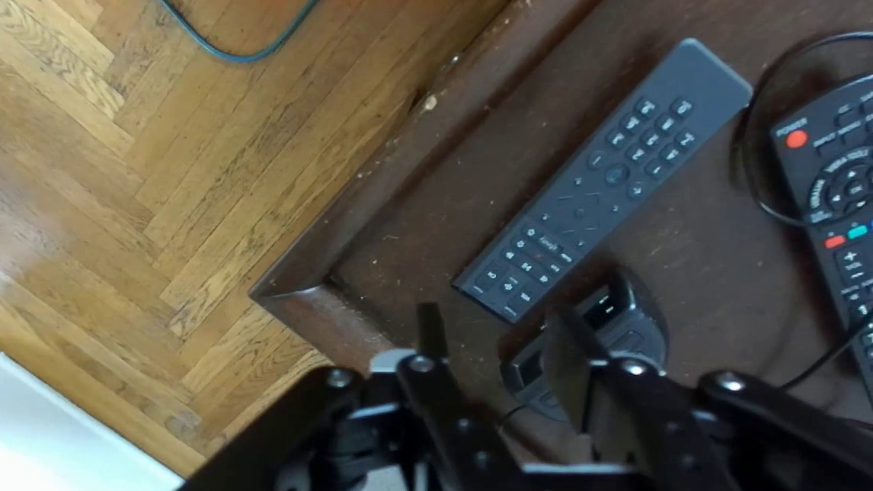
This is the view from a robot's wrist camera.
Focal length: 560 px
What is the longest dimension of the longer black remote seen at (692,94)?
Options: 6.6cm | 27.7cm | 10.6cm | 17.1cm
17.1cm
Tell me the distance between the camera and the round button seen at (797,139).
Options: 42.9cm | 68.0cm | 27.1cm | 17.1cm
27.1cm
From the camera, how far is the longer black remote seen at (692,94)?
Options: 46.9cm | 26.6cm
26.6cm
